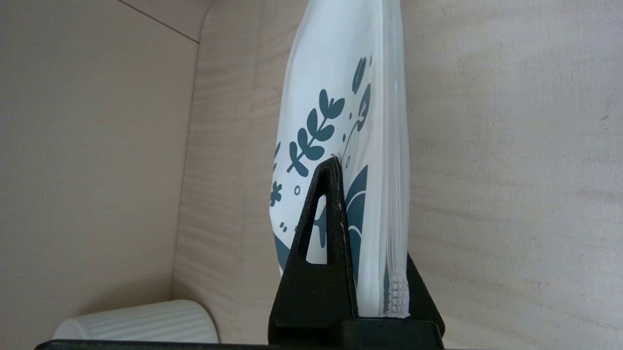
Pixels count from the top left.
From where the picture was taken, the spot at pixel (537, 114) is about 15.9cm away.
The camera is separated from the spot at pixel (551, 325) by 14.2cm.
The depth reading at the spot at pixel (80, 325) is 21.6cm.
